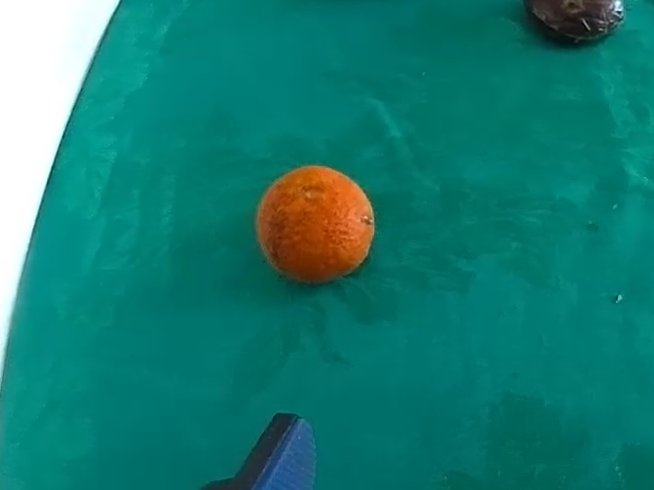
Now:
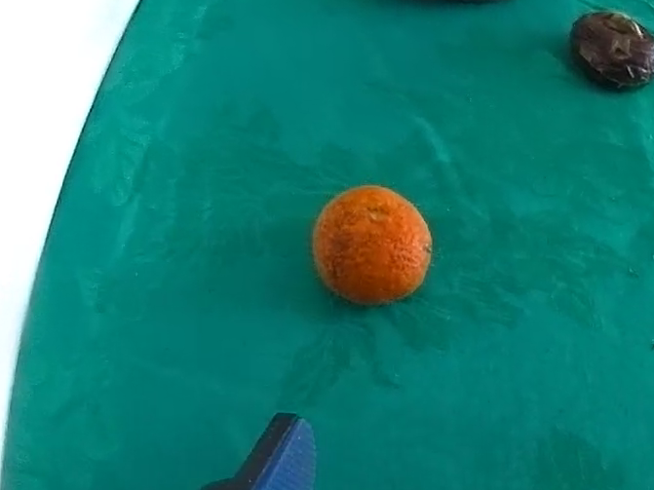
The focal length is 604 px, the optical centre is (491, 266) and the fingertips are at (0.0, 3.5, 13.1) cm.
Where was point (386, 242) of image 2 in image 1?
[320, 218]
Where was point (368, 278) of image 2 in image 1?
[307, 255]
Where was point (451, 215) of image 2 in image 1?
[402, 190]
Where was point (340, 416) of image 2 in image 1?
[288, 397]
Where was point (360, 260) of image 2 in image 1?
[296, 238]
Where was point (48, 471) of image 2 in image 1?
[29, 474]
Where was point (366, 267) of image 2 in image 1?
[303, 244]
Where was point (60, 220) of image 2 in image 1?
[37, 241]
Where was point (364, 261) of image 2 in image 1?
[300, 239]
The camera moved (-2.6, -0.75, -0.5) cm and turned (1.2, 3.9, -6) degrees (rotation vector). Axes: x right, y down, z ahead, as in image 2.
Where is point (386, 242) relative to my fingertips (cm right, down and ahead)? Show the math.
Match in image 1: (320, 218)
Lens distortion: small
Corrected for the turn = (320, 218) rotated by (-1.2, -3.9, 6) degrees = (281, 210)
Parallax in x = 281 - 386 = -105 px
Pixels from centre = 281 - 491 = -210 px
Depth = (focal length * move right - pixels from centre * move ahead) / parallax = (604 * (-2.6) - (-210) * (-0.5)) / (-105) = (-1570.4 - 105) / (-105) = -1675.4 / (-105) = 16.0 cm
Right of the camera = (x - centre x) * depth / focal length = (386 - 491) * 16.0 / 604 = -2.8 cm
Down from the camera = (y - centre y) * depth / focal length = (242 - 266) * 16.0 / 604 = -0.6 cm
Offset = (right, down, depth) - fingertips = (-2.8, -0.6, 16.0) - (0.0, 3.5, 13.1) = (-2.8, -4.1, 2.9) cm
Between the fingers? no
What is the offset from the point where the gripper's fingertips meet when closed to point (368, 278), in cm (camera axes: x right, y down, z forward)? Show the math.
Match in image 1: (307, 255)
Lens distortion: small
Corrected for the turn = (307, 255) rotated by (-1.2, -3.9, 6) degrees = (263, 246)
Parallax in x = 263 - 368 = -105 px
Pixels from centre = 263 - 491 = -228 px
Depth = (focal length * move right - pixels from centre * move ahead) / parallax = (604 * (-2.6) - (-228) * (-0.5)) / (-105) = (-1570.4 - 114) / (-105) = -1684.4 / (-105) = 16.0 cm
Right of the camera = (x - centre x) * depth / focal length = (368 - 491) * 16.0 / 604 = -3.3 cm
Down from the camera = (y - centre y) * depth / focal length = (278 - 266) * 16.0 / 604 = 0.3 cm
Offset = (right, down, depth) - fingertips = (-3.3, 0.3, 16.0) - (0.0, 3.5, 13.1) = (-3.3, -3.2, 2.9) cm
Between the fingers? no
